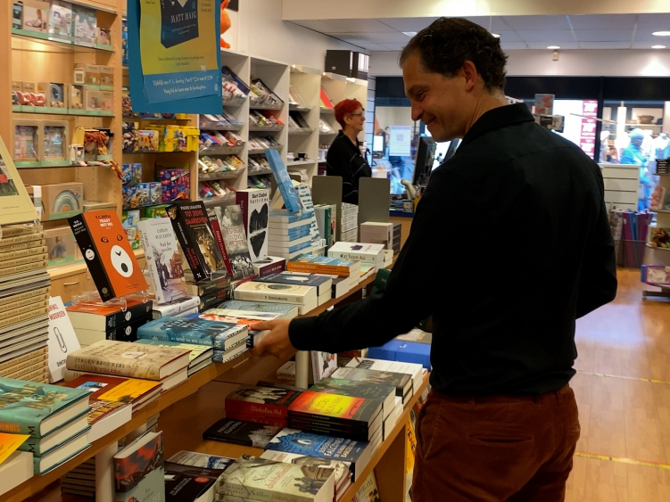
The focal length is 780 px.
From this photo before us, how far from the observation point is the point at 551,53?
12.8 m

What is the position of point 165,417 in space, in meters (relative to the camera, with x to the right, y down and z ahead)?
(-0.57, 0.56, 2.61)

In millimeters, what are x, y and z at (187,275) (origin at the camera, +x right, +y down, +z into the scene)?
(-468, 77, 2454)

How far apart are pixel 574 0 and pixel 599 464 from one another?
5715 mm

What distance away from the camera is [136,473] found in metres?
1.73

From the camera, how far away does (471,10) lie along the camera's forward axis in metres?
8.61

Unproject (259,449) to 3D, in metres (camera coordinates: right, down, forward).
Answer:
(-0.23, 0.61, 2.39)

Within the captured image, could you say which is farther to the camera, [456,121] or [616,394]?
[616,394]

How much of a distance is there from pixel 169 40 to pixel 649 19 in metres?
7.63

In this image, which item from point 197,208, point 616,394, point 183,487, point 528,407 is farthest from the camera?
point 616,394

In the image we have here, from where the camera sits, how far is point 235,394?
2630 mm

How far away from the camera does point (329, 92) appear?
10242mm

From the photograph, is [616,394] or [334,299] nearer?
[334,299]

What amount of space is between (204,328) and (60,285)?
299 cm

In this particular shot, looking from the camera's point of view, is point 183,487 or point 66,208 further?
point 66,208

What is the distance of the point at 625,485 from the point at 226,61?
16.8 feet

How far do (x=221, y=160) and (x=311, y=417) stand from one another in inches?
202

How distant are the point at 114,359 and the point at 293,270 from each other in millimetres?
1349

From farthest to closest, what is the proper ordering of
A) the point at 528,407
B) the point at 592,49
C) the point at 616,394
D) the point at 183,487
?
the point at 592,49 → the point at 616,394 → the point at 183,487 → the point at 528,407

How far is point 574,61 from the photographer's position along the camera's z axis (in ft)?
42.0

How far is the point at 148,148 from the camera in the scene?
5848mm

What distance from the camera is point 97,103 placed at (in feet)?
17.2

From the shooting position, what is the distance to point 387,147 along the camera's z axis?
14.6m
